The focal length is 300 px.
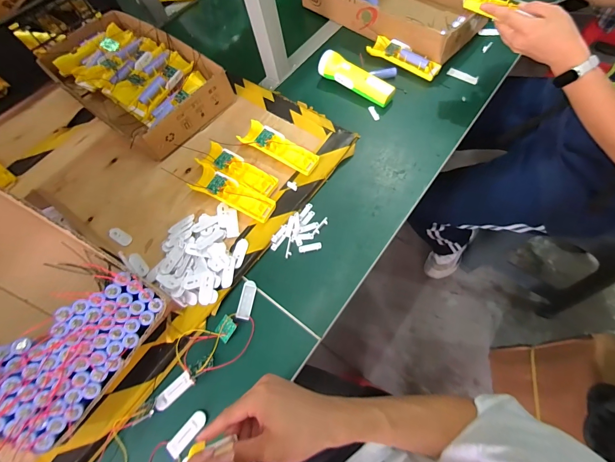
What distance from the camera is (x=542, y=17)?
0.458 m

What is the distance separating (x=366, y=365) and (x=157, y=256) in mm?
864

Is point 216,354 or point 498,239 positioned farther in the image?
point 498,239

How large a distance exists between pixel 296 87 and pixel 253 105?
0.106 m

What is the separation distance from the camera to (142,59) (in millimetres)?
647

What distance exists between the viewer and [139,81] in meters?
0.628

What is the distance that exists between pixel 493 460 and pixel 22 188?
0.861 m

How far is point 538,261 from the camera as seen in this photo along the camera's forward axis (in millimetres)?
1152

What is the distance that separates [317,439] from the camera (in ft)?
1.061

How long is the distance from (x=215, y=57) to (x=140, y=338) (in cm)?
115.0

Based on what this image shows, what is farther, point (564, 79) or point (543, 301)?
point (543, 301)

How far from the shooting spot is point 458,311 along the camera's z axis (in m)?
1.138

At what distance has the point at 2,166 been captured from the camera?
633 mm

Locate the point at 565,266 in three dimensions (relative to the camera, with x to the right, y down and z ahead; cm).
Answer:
(98.6, 13.4, 112.3)

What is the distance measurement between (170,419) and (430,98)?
2.343 feet

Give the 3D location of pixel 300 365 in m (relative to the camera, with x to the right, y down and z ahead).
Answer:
(-0.009, 0.194, 0.446)

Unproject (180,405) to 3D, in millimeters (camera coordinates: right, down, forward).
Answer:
(-177, 243, 441)

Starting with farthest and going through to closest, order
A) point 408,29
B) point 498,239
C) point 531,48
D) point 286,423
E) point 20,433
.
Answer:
point 498,239 → point 408,29 → point 531,48 → point 20,433 → point 286,423

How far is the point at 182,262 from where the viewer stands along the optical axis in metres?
0.495

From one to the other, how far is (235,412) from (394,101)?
23.67 inches

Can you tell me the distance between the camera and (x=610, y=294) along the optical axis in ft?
3.561

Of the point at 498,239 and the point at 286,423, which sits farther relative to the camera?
the point at 498,239

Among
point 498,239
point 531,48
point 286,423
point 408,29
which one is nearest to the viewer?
point 286,423
